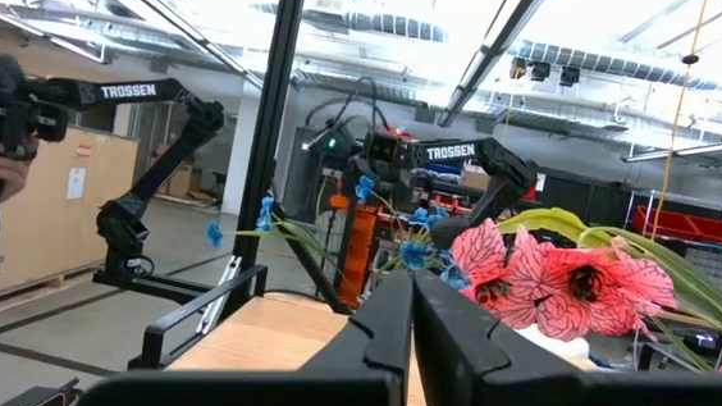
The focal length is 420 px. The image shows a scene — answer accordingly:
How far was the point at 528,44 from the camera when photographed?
151.81 inches

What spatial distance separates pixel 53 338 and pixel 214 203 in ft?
9.401

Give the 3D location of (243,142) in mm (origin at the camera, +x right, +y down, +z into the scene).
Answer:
(-1367, -701, 4901)

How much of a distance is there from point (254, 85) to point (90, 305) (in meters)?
3.089

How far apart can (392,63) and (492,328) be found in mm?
4906

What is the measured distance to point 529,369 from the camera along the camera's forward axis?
57 mm

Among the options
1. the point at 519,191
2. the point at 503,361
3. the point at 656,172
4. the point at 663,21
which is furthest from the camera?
the point at 656,172

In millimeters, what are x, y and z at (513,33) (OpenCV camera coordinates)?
(1072, -1182, 2910)

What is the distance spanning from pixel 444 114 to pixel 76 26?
4.309 meters

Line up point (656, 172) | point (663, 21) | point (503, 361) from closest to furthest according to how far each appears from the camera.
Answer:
1. point (503, 361)
2. point (663, 21)
3. point (656, 172)

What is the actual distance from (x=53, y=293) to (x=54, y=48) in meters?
3.480

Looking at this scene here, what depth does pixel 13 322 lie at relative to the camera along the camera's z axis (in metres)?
2.239

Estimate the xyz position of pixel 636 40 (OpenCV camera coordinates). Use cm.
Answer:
(251.5, -148.1, 375.2)

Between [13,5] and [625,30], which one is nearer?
[625,30]

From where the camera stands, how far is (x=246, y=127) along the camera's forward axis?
16.054ft

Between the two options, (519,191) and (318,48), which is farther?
(318,48)

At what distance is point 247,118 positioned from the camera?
16.056 ft

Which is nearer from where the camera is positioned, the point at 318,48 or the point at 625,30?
the point at 625,30

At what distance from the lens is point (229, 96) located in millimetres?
4931

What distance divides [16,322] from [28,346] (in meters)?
0.330

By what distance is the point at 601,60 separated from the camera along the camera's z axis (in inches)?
150.89

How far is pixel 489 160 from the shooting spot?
2.519 feet

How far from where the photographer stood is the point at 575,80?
431.5cm
